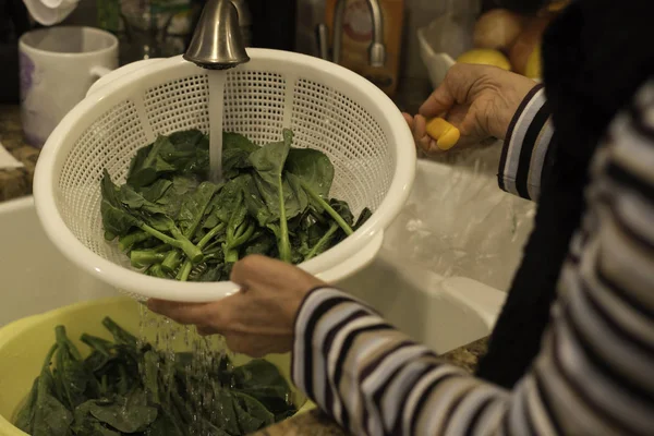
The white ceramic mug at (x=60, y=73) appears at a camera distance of 103.8 centimeters.
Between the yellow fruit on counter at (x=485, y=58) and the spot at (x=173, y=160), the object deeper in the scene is the yellow fruit on counter at (x=485, y=58).
